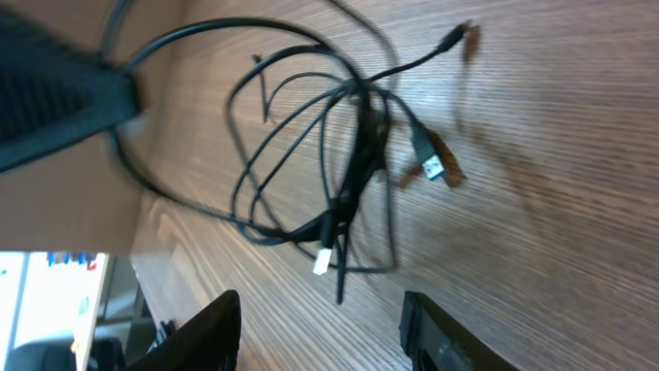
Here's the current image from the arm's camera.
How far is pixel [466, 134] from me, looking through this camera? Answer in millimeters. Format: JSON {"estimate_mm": 206}
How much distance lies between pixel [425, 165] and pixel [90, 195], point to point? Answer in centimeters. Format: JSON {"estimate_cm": 86.2}
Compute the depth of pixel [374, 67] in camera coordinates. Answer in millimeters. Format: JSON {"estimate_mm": 276}
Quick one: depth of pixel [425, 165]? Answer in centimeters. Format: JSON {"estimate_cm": 22.1}
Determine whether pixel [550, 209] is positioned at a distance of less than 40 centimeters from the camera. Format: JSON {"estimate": true}
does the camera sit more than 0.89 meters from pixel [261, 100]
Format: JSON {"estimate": false}
